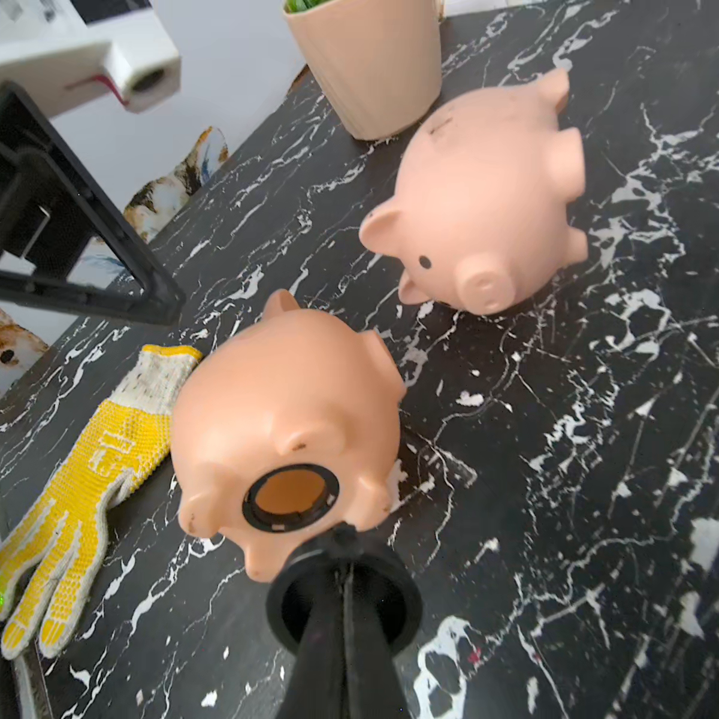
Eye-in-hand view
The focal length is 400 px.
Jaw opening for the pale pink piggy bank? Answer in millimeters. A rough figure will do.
110 mm
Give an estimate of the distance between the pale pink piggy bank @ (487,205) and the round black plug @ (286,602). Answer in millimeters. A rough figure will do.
173 mm
